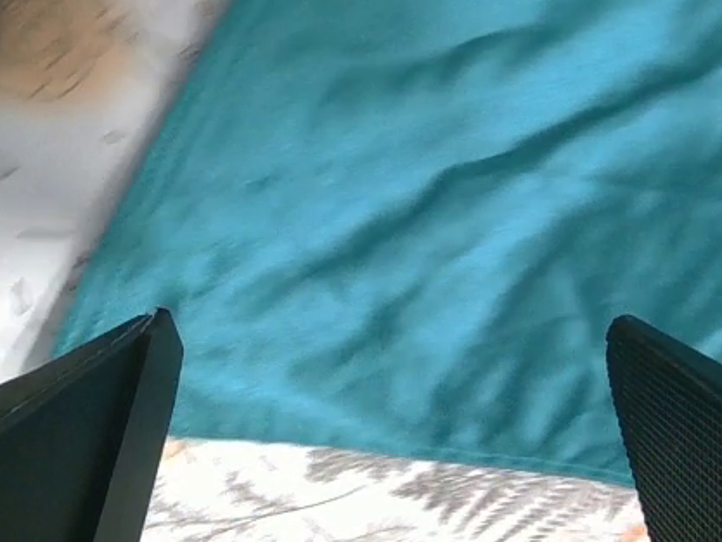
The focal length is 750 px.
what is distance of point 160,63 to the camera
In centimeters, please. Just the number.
14.4
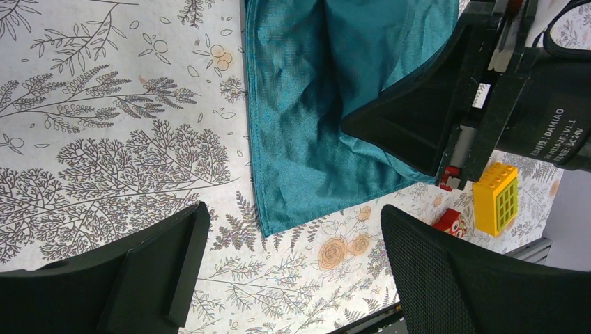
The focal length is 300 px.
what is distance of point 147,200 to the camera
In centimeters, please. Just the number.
21.1
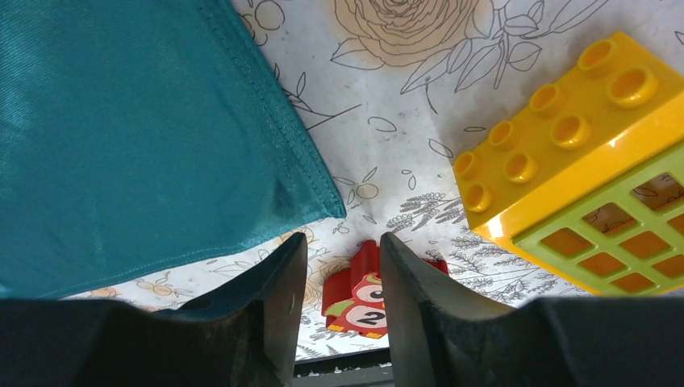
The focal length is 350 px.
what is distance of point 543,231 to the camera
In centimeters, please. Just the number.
11.0
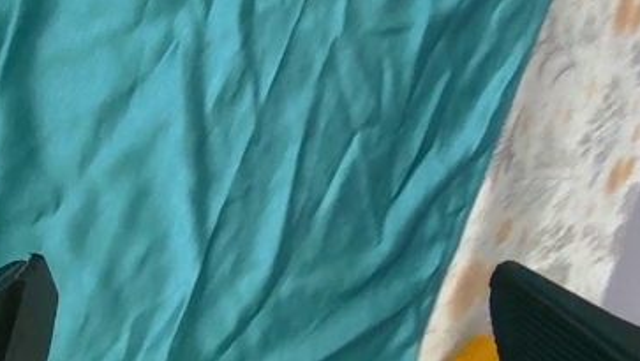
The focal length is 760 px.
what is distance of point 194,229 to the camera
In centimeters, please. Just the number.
29.6
